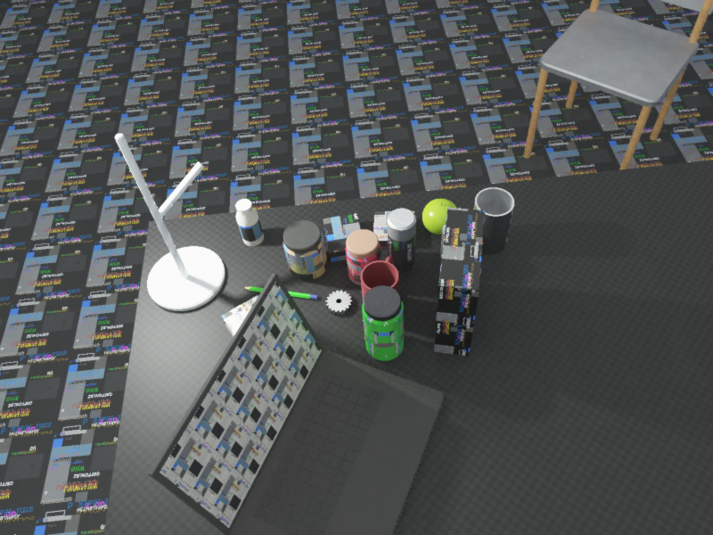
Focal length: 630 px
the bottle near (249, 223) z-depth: 1243 mm
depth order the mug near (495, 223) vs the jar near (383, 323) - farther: The mug
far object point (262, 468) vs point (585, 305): Point (585, 305)
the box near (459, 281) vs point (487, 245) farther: Point (487, 245)
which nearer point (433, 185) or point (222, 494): Point (222, 494)
